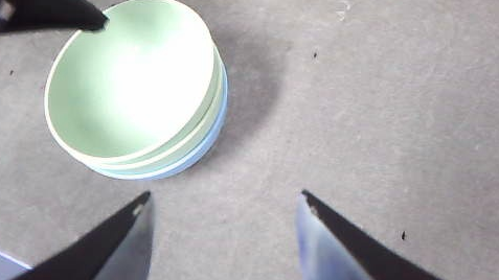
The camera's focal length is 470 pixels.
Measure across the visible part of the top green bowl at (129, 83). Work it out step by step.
Actual size ≈ 13.3 cm
Opposite edges: (54, 137), (204, 25)
Apparent size = sqrt((204 - 54)^2 + (137 - 25)^2) = 187 px
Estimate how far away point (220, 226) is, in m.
0.370
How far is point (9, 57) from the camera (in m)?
0.485
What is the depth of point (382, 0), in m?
0.421
